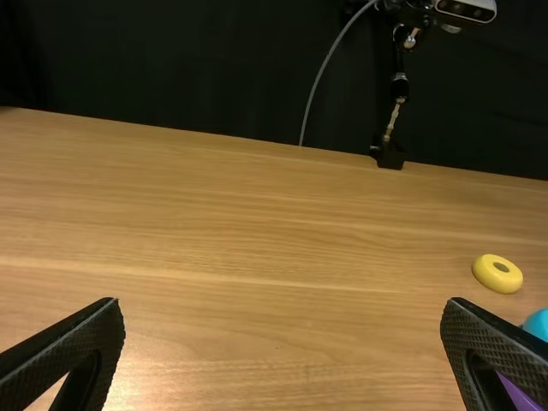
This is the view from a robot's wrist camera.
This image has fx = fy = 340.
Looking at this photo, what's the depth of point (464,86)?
Approx. 26.7 inches
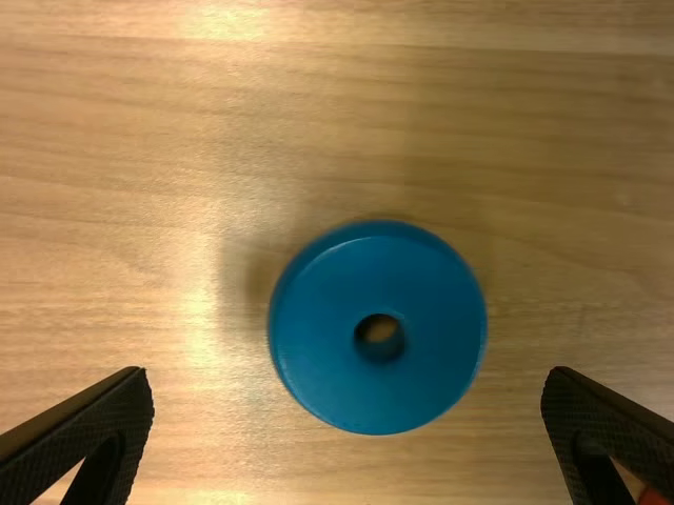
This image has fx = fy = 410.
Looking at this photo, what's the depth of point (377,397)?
Approx. 4.8 inches
